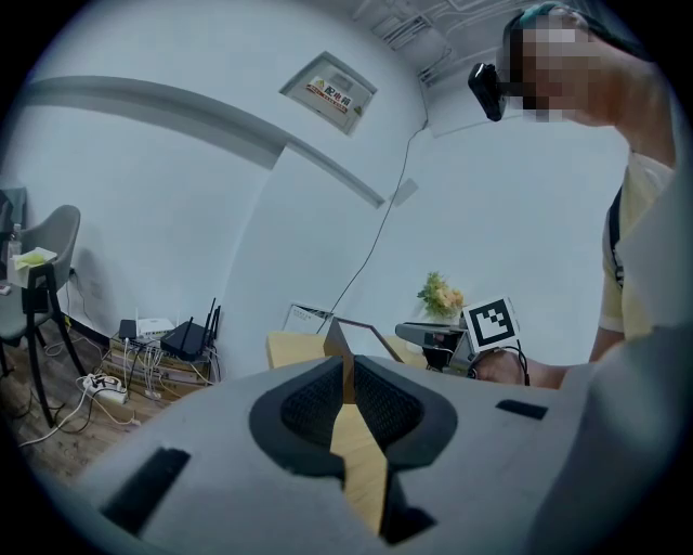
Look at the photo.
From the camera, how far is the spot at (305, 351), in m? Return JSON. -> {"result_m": 0.398}
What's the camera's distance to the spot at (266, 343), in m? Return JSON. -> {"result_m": 0.389}
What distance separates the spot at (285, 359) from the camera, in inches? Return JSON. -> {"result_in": 13.3}
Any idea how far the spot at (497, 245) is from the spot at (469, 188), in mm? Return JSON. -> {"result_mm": 362}
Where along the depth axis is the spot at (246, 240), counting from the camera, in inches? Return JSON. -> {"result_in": 27.2}
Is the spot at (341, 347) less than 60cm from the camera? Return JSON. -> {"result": true}
